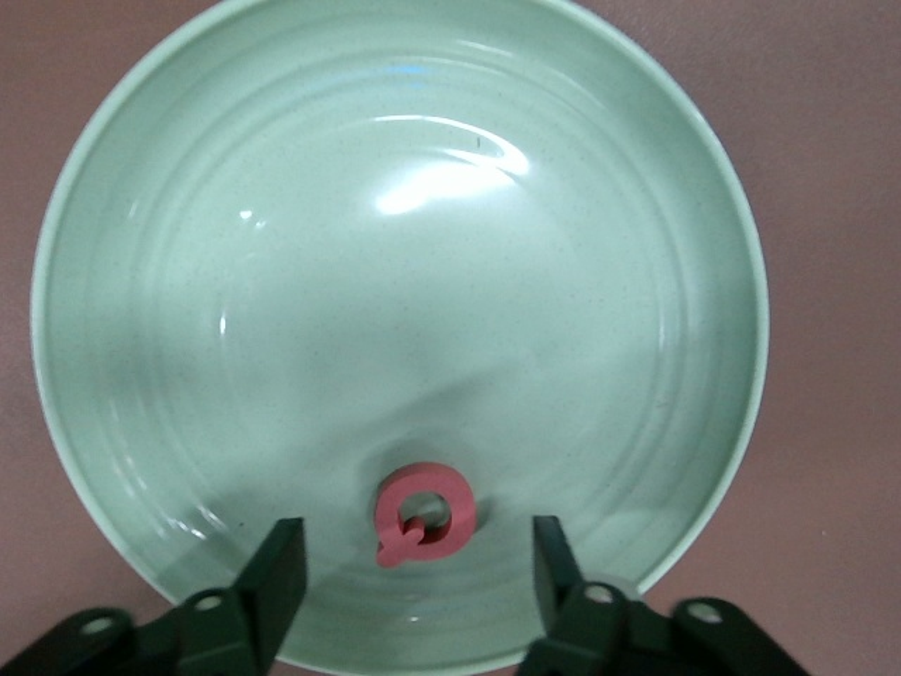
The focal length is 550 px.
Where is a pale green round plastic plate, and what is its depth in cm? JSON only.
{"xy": [211, 282], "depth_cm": 16.2}
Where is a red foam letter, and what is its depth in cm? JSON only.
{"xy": [424, 514], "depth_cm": 17.9}
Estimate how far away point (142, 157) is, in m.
0.14
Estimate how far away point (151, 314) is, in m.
0.16
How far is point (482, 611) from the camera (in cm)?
17.7
